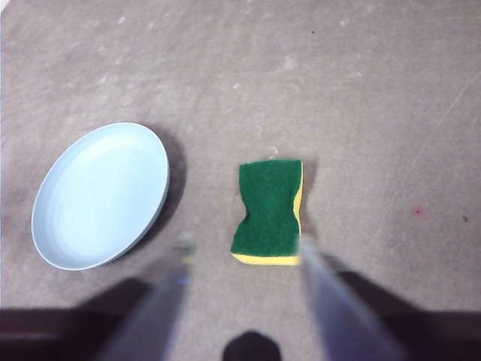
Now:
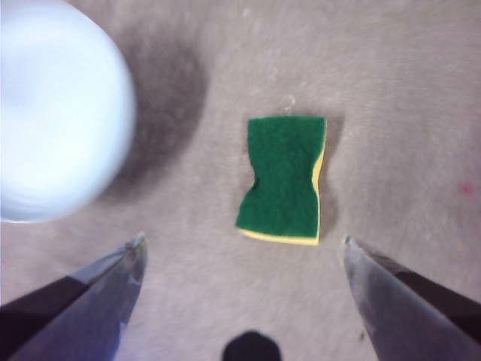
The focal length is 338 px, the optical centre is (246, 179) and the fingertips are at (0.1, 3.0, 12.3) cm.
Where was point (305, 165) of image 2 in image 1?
[287, 197]
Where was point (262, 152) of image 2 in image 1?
[251, 189]
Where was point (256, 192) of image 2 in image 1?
[247, 222]
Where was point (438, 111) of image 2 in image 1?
[390, 153]
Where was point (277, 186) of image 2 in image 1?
[264, 216]
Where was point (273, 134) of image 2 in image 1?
[260, 174]
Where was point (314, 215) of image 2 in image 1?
[296, 237]
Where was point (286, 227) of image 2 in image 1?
[273, 248]
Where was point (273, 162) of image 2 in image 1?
[260, 196]
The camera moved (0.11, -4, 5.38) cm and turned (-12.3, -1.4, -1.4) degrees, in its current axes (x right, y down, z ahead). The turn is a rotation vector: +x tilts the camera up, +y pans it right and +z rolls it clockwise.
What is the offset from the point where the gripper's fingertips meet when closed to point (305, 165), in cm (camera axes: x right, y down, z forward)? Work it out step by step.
Match in image 1: (287, 197)
Lens distortion: small
With the camera's turn undone = (287, 197) rotated by (12.3, 1.4, 1.4) degrees = (296, 125)
Parallax in y = 125 - 165 = -40 px
Pixels from centre = 125 - 179 = -54 px
Depth = (focal length * move down - pixels from centre * move ahead) / parallax = (338 * (-4) - (-54) * 5.38) / (-40) = (-1352 - (-290.52)) / (-40) = -1061.48 / (-40) = 26.5 cm
Right of the camera = (x - centre x) * depth / focal length = (305 - 246) * 26.5 / 338 = 4.6 cm
Down from the camera = (y - centre y) * depth / focal length = (165 - 179) * 26.5 / 338 = -1.1 cm
From the fingertips = (right, down, depth) - fingertips = (4.6, -1.1, 26.5) - (0.1, 3.0, 12.3) = (4.5, -4.1, 14.2) cm
Would closing now pinch that exact spot? no
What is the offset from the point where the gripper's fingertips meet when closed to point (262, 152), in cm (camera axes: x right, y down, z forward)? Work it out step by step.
Match in image 1: (251, 189)
Lens distortion: small
With the camera's turn undone = (251, 189) rotated by (12.3, 1.4, 1.4) degrees = (260, 116)
Parallax in y = 116 - 152 = -36 px
Pixels from centre = 116 - 179 = -63 px
Depth = (focal length * move down - pixels from centre * move ahead) / parallax = (338 * (-4) - (-63) * 5.38) / (-36) = (-1352 - (-338.94)) / (-36) = -1013.06 / (-36) = 28.1 cm
Right of the camera = (x - centre x) * depth / focal length = (262 - 246) * 28.1 / 338 = 1.3 cm
Down from the camera = (y - centre y) * depth / focal length = (152 - 179) * 28.1 / 338 = -2.2 cm
From the fingertips = (right, down, depth) - fingertips = (1.3, -2.2, 28.1) - (0.1, 3.0, 12.3) = (1.2, -5.2, 15.8) cm
Would closing now pinch that exact spot? no
